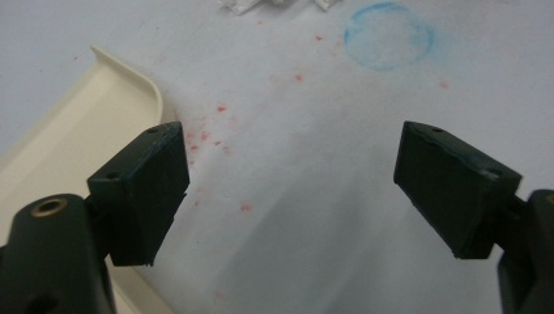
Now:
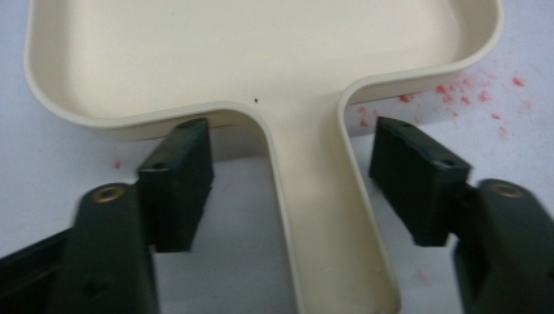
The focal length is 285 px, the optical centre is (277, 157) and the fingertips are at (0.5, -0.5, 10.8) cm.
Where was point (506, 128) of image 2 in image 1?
[227, 145]
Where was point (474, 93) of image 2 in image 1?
[198, 138]
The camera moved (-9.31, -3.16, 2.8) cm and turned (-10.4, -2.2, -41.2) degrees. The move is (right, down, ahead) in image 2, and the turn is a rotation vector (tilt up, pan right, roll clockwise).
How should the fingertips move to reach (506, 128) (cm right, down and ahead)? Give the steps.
Same point in image 1: (227, 145)
Lens distortion: small
Corrected for the turn = (227, 145) rotated by (10.4, 2.2, 41.2) degrees = (275, 69)
Parallax in x = 275 − 506 = -231 px
Pixels from centre = 275 − 277 = -2 px
Depth = (focal length × move right − pixels from centre × move ahead) / parallax = (285 × (-9.31) − (-2) × 2.8) / (-231) = (-2653.35 − (-5.6)) / (-231) = -2647.75 / (-231) = 11.5 cm
Right of the camera = (x − centre x) × depth / focal length = (506 − 277) × 11.5 / 285 = 9.2 cm
Down from the camera = (y − centre y) × depth / focal length = (128 − 157) × 11.5 / 285 = -1.2 cm
Offset = (right, down, depth) − fingertips = (9.2, -1.2, 11.5) − (0.5, -0.5, 10.8) = (8.7, -0.7, 0.7) cm
Would closing now pinch that exact spot? no
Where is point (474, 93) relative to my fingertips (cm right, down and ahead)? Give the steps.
Same point in image 1: (198, 138)
Lens distortion: small
Corrected for the turn = (198, 138) rotated by (10.4, 2.2, 41.2) degrees = (257, 44)
Parallax in x = 257 − 474 = -217 px
Pixels from centre = 257 − 277 = -20 px
Depth = (focal length × move right − pixels from centre × move ahead) / parallax = (285 × (-9.31) − (-20) × 2.8) / (-217) = (-2653.35 − (-56)) / (-217) = -2597.35 / (-217) = 12.0 cm
Right of the camera ≈ 8.5 cm
Down from the camera ≈ -2.7 cm
Offset = (right, down, depth) − fingertips = (8.5, -2.7, 12.0) − (0.5, -0.5, 10.8) = (8.0, -2.2, 1.2) cm
Would closing now pinch that exact spot? no
